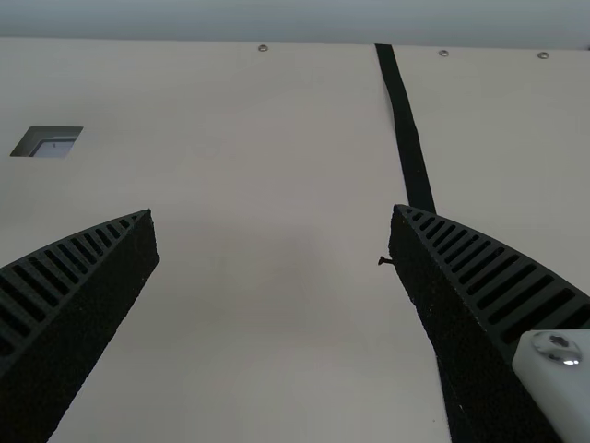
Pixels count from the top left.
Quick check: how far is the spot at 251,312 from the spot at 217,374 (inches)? Roughly 2.0 inches.
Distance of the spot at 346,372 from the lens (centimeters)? Roughly 25.5 centimeters.
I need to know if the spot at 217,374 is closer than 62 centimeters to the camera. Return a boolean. True
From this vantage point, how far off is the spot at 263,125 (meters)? Roughly 0.414 meters.
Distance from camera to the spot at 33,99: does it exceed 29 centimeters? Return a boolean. True
